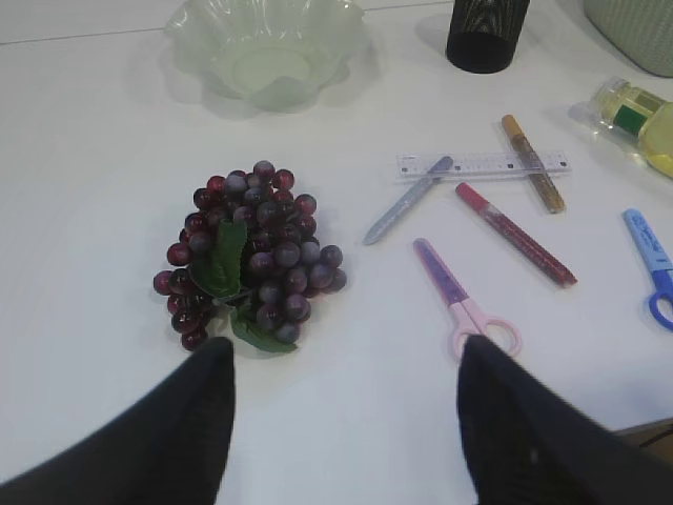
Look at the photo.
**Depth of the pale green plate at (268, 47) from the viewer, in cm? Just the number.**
63.4

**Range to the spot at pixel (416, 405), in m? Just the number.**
0.357

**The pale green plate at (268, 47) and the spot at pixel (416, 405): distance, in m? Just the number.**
0.464

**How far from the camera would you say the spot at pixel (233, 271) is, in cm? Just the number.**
36.3

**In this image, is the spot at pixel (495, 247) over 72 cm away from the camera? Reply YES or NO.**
NO

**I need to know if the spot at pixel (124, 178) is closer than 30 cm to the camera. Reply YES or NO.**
NO

